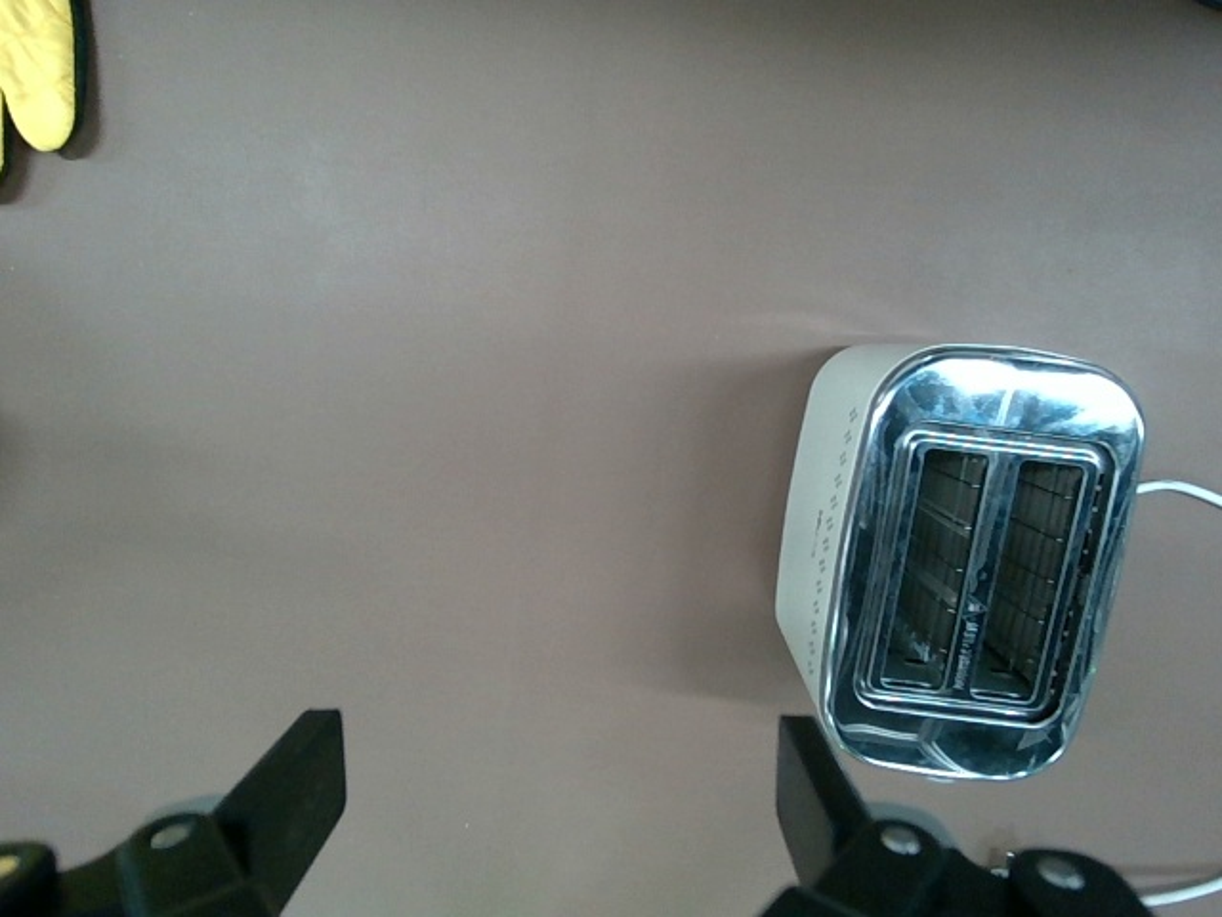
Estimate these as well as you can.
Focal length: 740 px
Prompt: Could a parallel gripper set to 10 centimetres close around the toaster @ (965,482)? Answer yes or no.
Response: no

